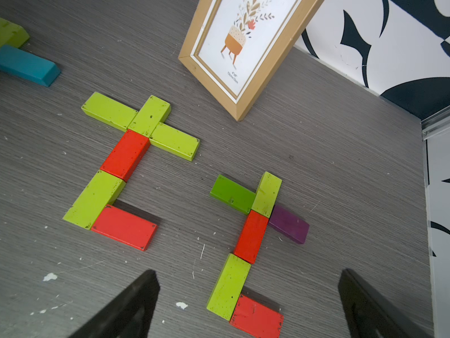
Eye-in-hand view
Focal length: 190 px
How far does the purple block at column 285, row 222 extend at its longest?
59 millimetres.
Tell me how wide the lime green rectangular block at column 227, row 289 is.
30 millimetres.
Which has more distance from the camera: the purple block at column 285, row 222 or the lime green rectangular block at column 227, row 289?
The purple block.
